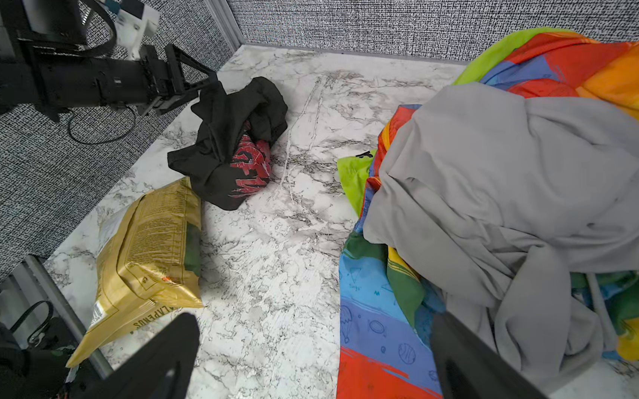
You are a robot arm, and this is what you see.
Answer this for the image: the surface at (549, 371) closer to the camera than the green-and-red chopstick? I can't tell, because I don't see any green-and-red chopstick.
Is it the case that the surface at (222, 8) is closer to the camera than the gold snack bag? no
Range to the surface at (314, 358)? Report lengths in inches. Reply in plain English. I'd estimate 12.5 in.
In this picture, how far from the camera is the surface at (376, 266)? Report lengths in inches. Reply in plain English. 12.2 in, roughly.
